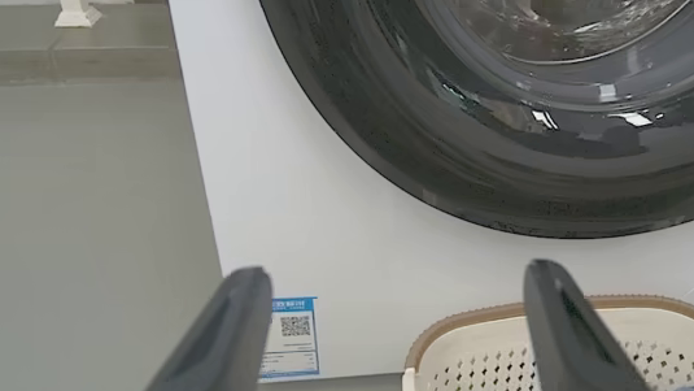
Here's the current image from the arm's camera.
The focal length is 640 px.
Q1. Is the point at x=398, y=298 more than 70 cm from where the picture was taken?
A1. No.

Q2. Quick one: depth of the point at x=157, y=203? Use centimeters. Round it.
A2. 91 cm.

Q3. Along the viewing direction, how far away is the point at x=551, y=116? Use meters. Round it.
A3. 0.46 m.

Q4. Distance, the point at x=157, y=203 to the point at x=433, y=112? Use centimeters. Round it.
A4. 57 cm.

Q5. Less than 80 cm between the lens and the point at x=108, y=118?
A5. No.

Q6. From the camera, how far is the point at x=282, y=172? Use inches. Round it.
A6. 19 in.

